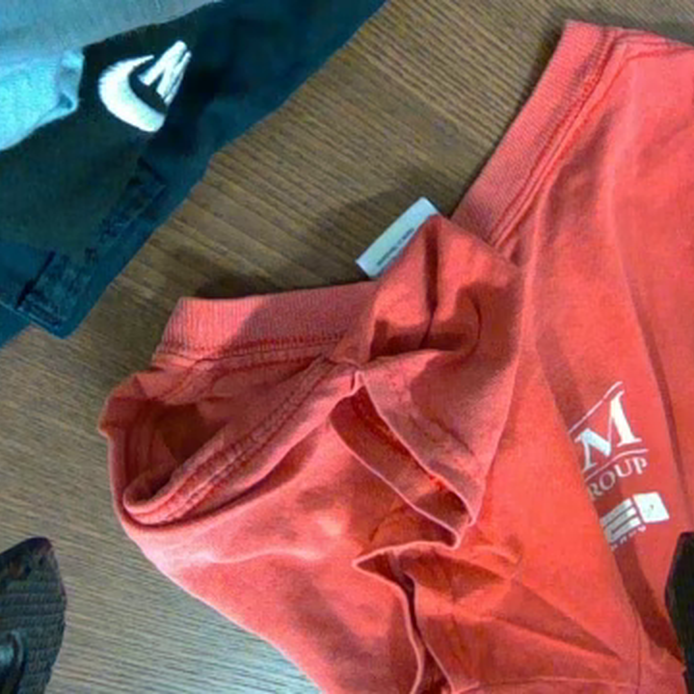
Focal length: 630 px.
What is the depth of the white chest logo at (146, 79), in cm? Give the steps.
Actual size ≈ 1.5 cm
Endpoints: (114, 65), (176, 92)
Size in pixels = √((176 − 114)² + (92 − 65)²) = 68 px
Depth = focal length × actual size / size in pixels = 630 × 1.5 / 68 = 13.9 cm
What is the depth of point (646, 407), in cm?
25.6
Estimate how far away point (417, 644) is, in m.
0.22
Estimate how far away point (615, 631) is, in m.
0.22
